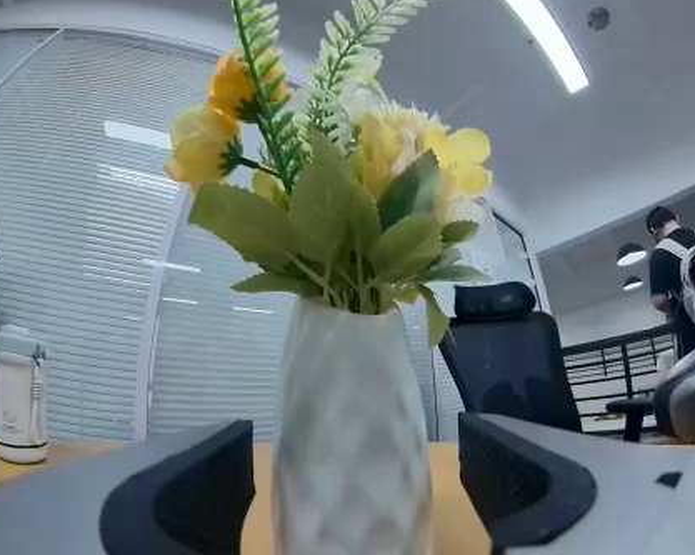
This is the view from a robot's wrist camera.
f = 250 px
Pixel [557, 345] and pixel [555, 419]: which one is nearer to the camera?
pixel [555, 419]
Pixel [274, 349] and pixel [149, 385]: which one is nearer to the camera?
pixel [149, 385]
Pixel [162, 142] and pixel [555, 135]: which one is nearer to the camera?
pixel [162, 142]
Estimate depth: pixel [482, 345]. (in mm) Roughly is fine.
795 mm
